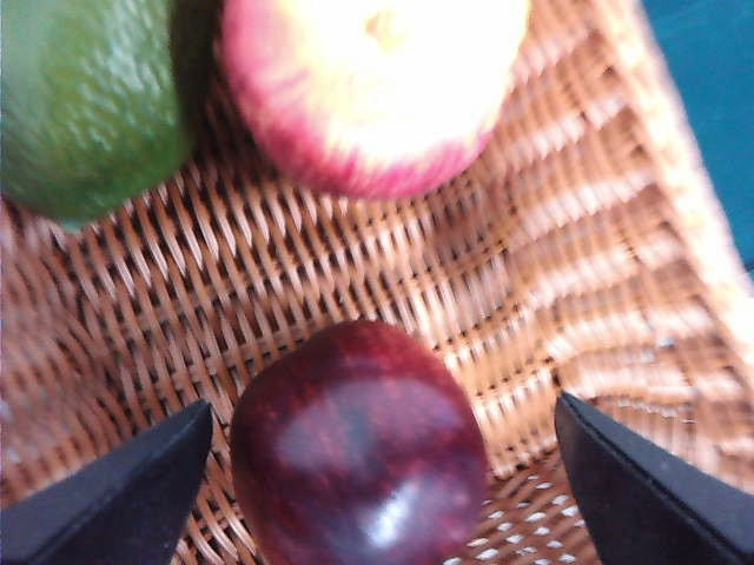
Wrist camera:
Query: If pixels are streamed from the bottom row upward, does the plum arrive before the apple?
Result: yes
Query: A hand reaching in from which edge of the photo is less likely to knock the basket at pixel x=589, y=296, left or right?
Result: left
